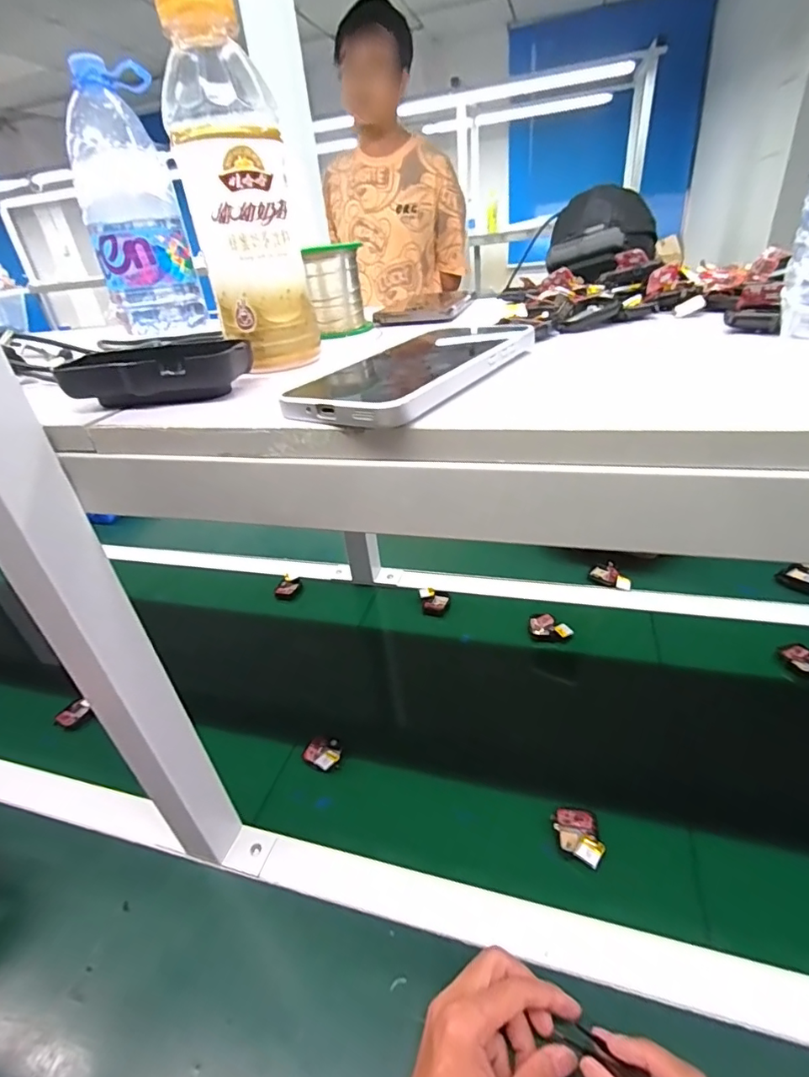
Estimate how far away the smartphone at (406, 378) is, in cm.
27.2
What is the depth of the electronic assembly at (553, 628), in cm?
69.0
